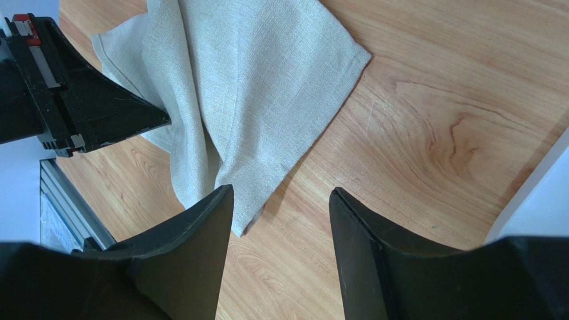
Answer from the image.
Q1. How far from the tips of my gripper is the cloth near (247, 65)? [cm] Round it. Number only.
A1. 13

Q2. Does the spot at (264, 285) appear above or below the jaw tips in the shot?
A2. below

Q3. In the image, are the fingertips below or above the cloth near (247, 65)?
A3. below

